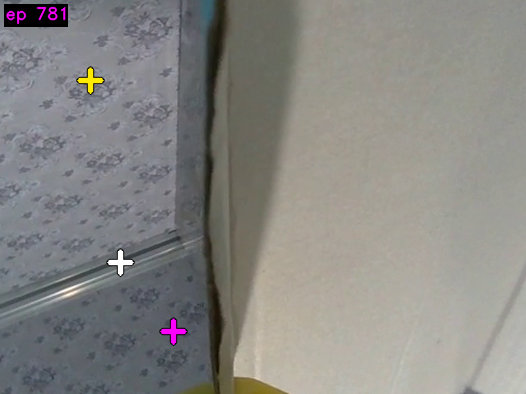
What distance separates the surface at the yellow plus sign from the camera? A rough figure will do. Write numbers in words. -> forty-seven centimetres
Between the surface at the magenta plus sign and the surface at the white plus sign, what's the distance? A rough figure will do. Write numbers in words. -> fifteen centimetres
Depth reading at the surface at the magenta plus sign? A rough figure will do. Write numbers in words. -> seventy-four centimetres
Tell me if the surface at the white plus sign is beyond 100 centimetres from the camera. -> no
